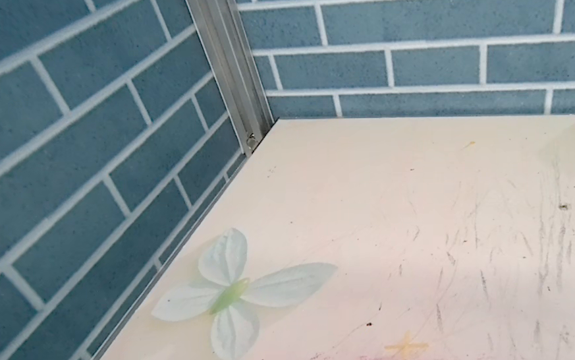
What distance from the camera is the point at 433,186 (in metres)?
0.334

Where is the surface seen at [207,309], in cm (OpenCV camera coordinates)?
(-4.9, 8.0, 30.0)

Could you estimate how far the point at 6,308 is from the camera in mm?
316

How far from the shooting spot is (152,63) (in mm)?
434

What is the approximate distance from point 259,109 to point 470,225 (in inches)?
11.50

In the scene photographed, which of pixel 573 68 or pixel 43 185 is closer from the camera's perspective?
pixel 43 185

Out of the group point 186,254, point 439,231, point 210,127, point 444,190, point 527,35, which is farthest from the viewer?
point 210,127

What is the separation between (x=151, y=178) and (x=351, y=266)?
0.209m

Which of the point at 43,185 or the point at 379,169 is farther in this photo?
the point at 379,169

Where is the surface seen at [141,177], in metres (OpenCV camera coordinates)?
(-0.114, 0.002, 0.415)

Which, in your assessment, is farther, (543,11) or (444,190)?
(543,11)

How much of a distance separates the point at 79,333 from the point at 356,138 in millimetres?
263

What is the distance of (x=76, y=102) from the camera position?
0.370 m

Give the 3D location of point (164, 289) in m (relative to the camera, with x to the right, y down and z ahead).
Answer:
(-0.081, 0.073, 0.329)

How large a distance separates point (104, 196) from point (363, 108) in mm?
255

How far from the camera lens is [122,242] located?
394 mm

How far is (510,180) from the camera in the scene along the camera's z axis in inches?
12.33

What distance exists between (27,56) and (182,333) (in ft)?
0.626

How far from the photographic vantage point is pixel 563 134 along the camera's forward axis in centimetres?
33.9

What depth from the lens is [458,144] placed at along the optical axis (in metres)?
0.370

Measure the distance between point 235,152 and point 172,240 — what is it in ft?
0.420

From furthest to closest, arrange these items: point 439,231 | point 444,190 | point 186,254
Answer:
point 186,254, point 444,190, point 439,231

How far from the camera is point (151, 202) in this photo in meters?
0.422
